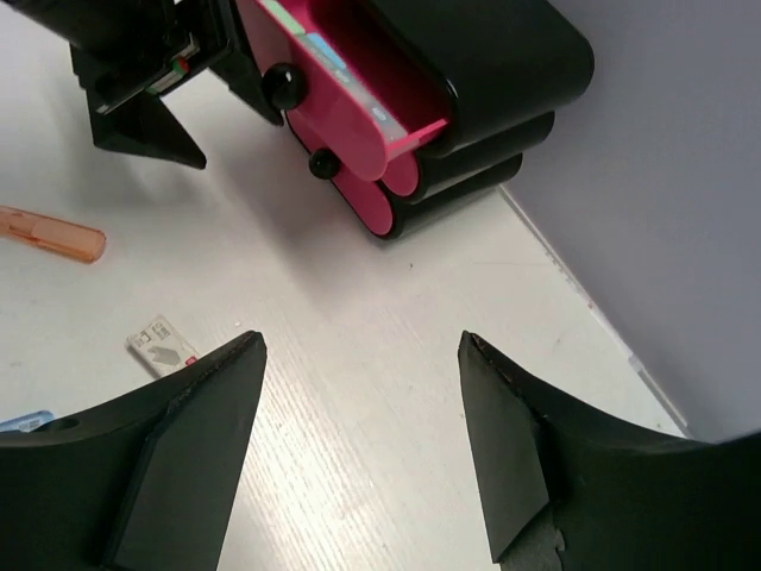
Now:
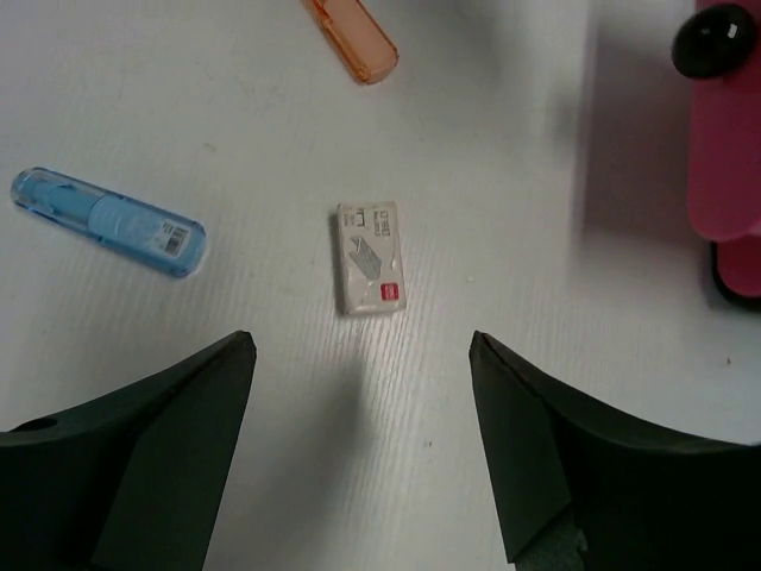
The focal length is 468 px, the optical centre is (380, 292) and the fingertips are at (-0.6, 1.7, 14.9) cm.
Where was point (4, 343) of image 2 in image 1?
out of view
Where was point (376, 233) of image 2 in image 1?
[161, 338]
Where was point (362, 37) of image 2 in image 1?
[71, 238]
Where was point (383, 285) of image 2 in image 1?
[187, 362]
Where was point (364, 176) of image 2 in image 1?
[132, 312]
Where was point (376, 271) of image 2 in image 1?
[176, 358]
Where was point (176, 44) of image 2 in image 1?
out of view
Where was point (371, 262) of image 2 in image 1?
[170, 355]
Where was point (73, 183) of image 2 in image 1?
out of view
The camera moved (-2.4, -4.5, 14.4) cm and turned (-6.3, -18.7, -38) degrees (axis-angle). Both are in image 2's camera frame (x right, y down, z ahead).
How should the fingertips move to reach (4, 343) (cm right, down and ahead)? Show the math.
Same point in image 1: out of view, so can't triangulate
Estimated depth ≈ 20.1 cm
Right of the camera ≈ -16.5 cm
Down from the camera ≈ 2.2 cm
Offset = (right, down, depth) - fingertips = (-16.5, 2.2, 20.1) - (-0.6, 1.7, 14.9) = (-15.9, 0.5, 5.2) cm
Between the fingers? no
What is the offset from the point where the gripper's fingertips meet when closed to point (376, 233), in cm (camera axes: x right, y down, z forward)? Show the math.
Same point in image 1: (161, 338)
Lens distortion: small, but the parallax is too slight for a reliable depth
Estimated depth ≈ 23.2 cm
Right of the camera = (x - centre x) · depth / focal length = (376 - 380) · 23.2 / 468 = -0.2 cm
Down from the camera = (y - centre y) · depth / focal length = (233 - 292) · 23.2 / 468 = -2.9 cm
Offset = (right, down, depth) - fingertips = (-0.2, -2.9, 23.2) - (-0.6, 1.7, 14.9) = (0.4, -4.6, 8.3) cm
Between the fingers? no
